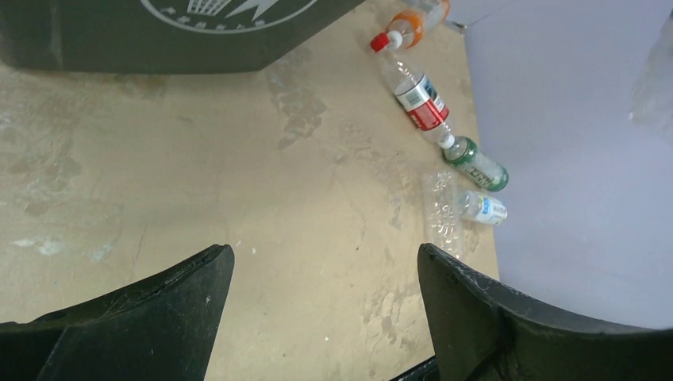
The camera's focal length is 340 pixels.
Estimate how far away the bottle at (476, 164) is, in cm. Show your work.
Real size ~ 5.3 cm
Edges: (467, 176), (484, 156)
Size in pixels = sqrt((484 - 467)**2 + (176 - 156)**2) = 26 px
Distance from the camera = focal length * real size / size in pixels = 340 * 5.3 / 26 = 69.3 cm
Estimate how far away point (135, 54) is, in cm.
30.2
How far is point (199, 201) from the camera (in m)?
0.387
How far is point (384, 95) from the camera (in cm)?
62.7
